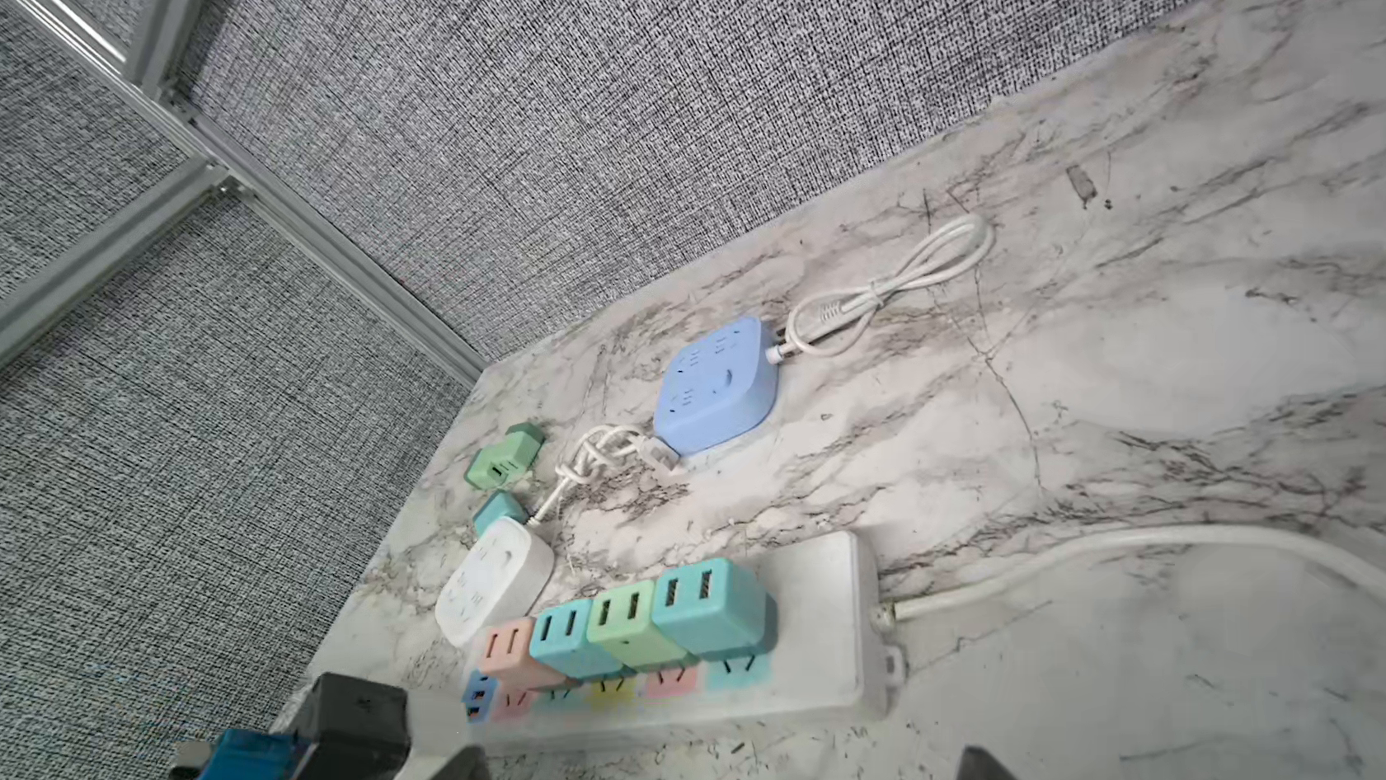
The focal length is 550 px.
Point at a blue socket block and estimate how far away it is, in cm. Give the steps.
Pixel: (719, 383)
Endpoints: (654, 418), (769, 362)
Span in the image = √((769 − 654)² + (418 − 362)²) = 128 px
Actual span ≈ 10.3 cm
Depth = focal length × actual span ÷ span in the image = 550 × 10.3 ÷ 128 = 44.3 cm
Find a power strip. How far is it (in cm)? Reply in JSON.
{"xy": [829, 675], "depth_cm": 23.4}
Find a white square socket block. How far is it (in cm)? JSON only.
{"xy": [499, 579], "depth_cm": 45.2}
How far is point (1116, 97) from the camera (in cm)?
37.9
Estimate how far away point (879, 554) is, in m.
0.291
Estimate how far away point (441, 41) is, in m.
0.547
